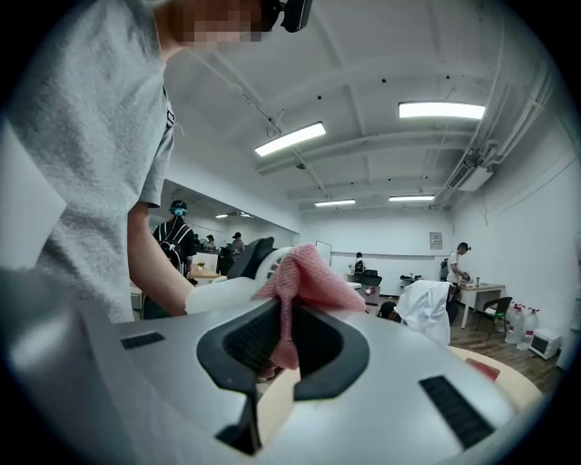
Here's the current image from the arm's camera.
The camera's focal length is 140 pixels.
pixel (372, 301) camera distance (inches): 56.1
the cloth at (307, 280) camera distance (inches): 4.1
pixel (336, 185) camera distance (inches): 157.1
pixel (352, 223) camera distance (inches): 189.1
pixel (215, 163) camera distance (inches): 115.5
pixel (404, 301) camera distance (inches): 36.2
